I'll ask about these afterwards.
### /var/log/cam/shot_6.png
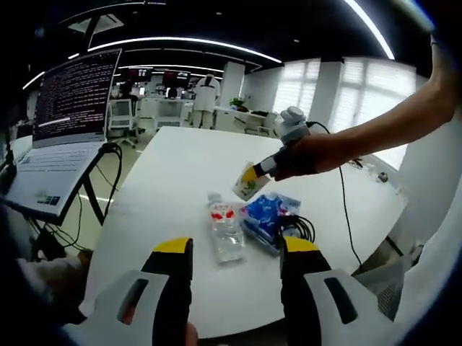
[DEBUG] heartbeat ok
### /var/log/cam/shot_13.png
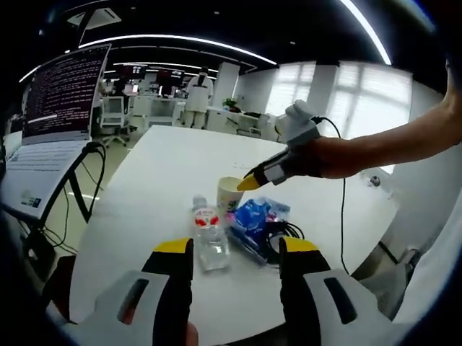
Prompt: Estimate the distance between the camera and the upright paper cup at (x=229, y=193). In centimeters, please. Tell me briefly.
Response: Maybe 33.5 centimeters.

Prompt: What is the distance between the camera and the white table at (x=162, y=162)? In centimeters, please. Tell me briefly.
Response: 53.7 centimeters from the camera.

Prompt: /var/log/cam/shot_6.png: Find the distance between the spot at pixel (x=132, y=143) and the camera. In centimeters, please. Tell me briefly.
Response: Depth: 227.6 centimeters.

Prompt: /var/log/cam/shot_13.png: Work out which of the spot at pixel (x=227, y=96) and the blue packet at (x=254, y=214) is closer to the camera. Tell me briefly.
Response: Closer: the blue packet at (x=254, y=214)

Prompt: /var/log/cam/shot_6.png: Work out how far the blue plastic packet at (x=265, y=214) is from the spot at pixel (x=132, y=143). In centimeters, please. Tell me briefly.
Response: roughly 281.6 centimeters

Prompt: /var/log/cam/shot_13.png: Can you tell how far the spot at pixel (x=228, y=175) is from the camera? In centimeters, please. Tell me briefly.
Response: About 58.5 centimeters from the camera.

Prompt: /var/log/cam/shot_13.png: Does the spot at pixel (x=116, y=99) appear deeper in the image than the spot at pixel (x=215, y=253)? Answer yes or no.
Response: Yes

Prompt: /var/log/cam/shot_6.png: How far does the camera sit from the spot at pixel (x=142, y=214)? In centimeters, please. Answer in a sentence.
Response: I'd estimate 30.0 centimeters.

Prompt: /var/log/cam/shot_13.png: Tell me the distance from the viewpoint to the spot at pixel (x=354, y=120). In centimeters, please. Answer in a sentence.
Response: That's 202.7 centimeters.

